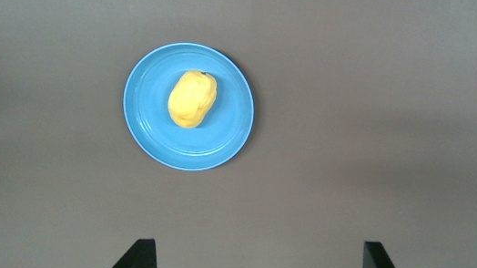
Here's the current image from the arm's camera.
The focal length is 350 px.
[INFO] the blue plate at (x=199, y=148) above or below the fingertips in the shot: above
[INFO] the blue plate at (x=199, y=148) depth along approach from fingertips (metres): 0.41
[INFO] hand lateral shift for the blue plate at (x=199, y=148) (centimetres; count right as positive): -13
